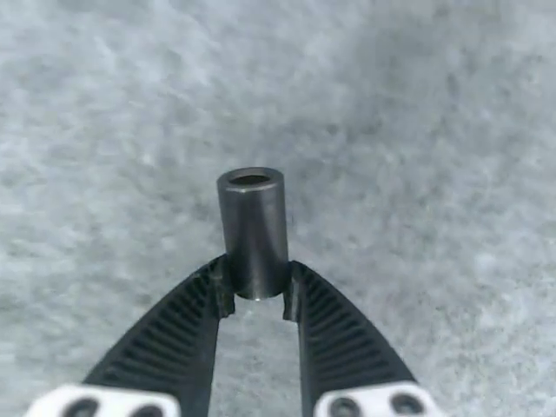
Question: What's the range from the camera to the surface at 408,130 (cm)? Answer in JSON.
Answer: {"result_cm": 13.1}

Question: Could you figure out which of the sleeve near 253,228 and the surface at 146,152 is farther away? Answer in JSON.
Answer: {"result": "surface at 146,152"}

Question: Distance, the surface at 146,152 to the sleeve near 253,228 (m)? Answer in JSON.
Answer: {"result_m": 0.049}

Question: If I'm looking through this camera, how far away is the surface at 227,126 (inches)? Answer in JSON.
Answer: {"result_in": 5.0}

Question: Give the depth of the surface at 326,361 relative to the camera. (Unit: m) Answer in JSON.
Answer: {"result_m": 0.086}

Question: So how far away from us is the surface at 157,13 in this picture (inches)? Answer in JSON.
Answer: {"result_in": 4.6}

